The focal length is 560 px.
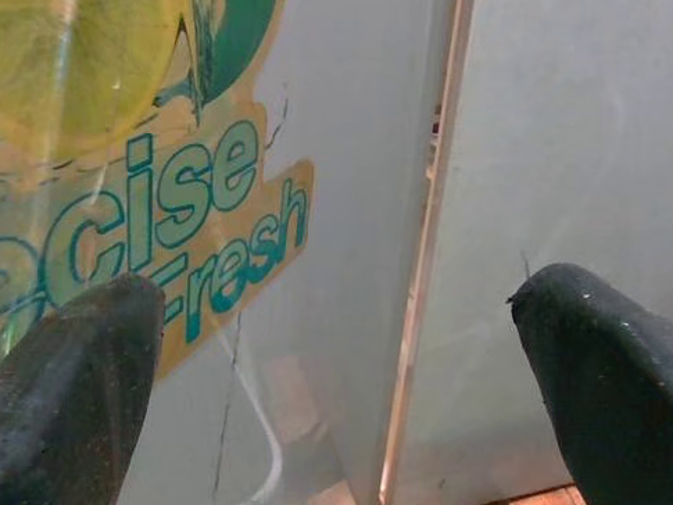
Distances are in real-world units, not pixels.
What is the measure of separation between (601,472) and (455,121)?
1.325 ft

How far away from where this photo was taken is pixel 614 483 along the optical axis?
77 mm

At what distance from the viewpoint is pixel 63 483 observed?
6.3cm

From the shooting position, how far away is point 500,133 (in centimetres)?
47.1

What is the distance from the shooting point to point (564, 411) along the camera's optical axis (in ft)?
0.289

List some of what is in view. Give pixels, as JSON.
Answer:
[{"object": "lemon sticker", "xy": [72, 142]}]

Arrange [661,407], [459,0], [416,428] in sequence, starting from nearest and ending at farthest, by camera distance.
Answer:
[661,407], [459,0], [416,428]

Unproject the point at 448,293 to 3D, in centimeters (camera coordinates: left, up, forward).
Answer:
(-10.7, -3.9, 54.4)

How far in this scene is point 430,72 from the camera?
1.409ft

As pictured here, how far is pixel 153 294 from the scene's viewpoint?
9.5cm

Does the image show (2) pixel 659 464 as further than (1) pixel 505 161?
No

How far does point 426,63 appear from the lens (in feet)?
1.389

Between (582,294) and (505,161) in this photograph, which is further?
(505,161)

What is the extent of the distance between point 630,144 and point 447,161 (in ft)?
0.592

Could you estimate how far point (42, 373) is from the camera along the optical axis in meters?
0.064

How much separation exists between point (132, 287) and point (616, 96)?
1.642ft

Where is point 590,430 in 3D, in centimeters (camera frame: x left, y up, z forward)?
(-3.6, -2.5, 8.1)

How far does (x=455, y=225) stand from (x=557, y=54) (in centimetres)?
15.7
